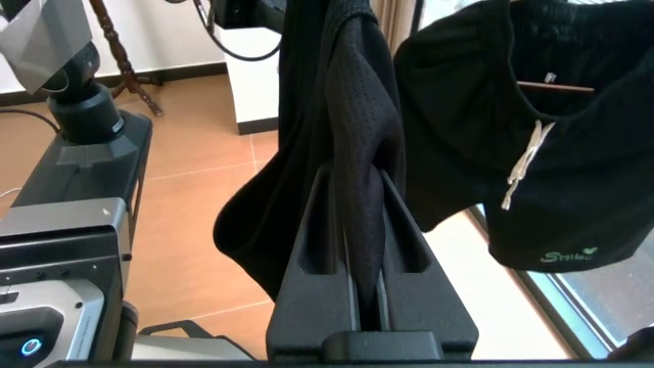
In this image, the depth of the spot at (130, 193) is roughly 48.0 cm.
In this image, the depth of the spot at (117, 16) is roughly 202.7 cm.
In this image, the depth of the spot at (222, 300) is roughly 120.8 cm.
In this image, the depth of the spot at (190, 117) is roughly 205.0 cm.
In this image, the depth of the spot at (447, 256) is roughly 130.2 cm.
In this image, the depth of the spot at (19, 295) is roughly 36.9 cm.
